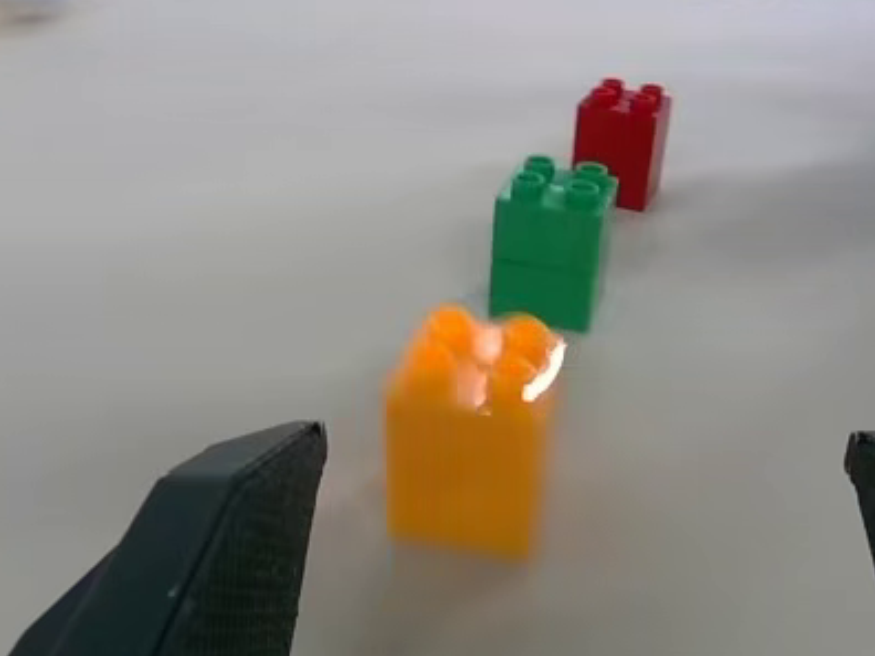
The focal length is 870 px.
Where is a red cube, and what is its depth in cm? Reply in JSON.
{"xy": [624, 124], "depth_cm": 32.4}
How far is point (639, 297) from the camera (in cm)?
29.1
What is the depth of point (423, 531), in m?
0.189
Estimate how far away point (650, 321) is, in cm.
27.8
